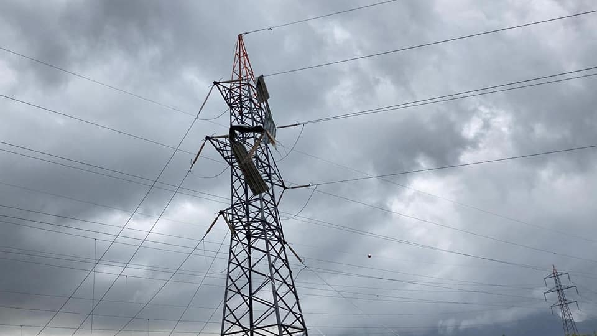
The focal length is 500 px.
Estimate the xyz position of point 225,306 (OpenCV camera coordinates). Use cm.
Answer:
(-424, 803, 2920)

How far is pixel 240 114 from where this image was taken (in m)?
36.4

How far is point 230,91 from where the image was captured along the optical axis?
1444 inches

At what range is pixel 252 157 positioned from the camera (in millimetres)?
33844

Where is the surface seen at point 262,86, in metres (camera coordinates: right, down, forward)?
(-2.69, -6.11, 37.88)

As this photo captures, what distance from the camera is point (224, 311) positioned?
28.9 meters

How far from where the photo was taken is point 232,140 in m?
33.0

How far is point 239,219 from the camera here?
3192cm

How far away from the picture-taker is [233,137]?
33.1 meters

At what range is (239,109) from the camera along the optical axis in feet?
120

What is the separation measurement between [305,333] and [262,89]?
18.0 metres

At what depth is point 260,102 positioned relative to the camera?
37.2 m

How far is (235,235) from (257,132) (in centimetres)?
733

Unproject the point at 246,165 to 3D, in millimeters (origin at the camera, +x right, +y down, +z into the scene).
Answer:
(-3410, -184, 33031)
